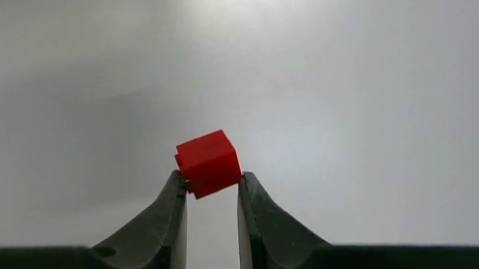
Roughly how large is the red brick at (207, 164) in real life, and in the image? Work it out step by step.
Physical size ≈ 2.0 cm
Edges: (182, 174), (236, 154)
Size in the image = √((236 - 182)² + (174 - 154)²) = 58 px
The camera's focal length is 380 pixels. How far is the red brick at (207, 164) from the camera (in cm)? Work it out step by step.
Distance from the camera = focal length · physical size / size in the image = 380 · 2.0 / 58 = 13.1 cm
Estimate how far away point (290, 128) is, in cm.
26.7
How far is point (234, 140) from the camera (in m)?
0.263
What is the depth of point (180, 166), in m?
0.134
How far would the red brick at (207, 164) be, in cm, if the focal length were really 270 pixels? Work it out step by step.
Distance from the camera = focal length · physical size / size in the image = 270 · 2.0 / 58 = 9.3 cm
